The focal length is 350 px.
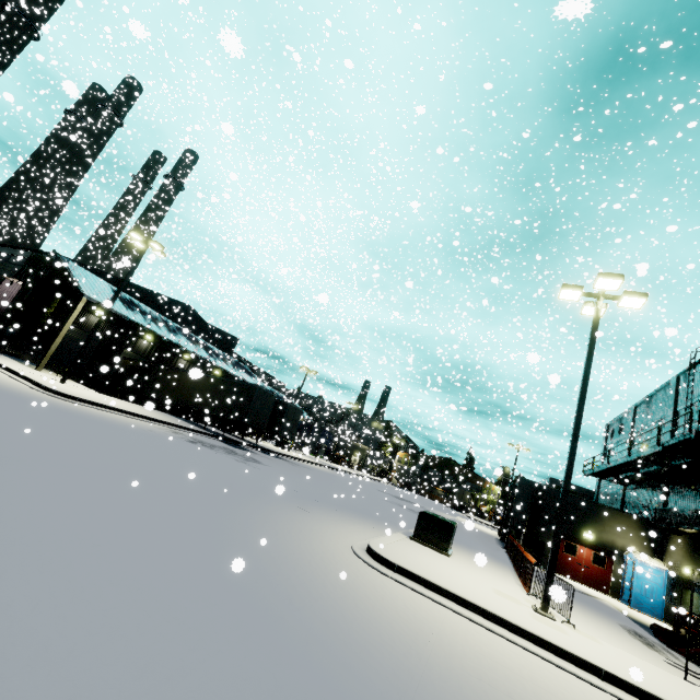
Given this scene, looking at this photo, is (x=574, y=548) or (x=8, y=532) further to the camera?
(x=574, y=548)

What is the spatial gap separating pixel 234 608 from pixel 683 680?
1082 cm

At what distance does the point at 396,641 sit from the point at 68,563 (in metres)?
4.51

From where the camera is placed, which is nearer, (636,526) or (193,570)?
(193,570)

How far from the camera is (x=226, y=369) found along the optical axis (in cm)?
3588

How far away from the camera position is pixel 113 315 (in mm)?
30469

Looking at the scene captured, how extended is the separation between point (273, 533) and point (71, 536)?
4.45 meters

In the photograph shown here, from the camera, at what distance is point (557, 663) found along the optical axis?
6.72m

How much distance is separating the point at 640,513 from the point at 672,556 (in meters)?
5.99

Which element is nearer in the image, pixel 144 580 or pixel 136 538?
pixel 144 580

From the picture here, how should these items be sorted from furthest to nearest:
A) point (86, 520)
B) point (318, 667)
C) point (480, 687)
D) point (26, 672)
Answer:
point (86, 520) > point (480, 687) > point (318, 667) > point (26, 672)

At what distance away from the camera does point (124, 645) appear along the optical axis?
10.3 feet

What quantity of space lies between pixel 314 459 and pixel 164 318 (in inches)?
958

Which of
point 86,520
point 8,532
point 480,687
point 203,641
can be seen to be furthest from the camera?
point 86,520

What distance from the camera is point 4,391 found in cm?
1274

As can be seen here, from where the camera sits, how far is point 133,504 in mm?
6582

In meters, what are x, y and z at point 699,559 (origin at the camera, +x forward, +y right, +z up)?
(17.50, 17.47, -10.47)

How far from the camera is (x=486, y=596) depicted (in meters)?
8.81

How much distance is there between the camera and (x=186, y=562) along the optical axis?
5.10 metres

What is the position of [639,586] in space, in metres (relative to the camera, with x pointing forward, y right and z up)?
(19.50, 16.12, -13.19)

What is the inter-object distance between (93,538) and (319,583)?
368 centimetres

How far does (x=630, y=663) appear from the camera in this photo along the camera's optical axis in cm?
787

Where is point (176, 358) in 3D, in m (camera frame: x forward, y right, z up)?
(36.97, -18.31, -0.87)
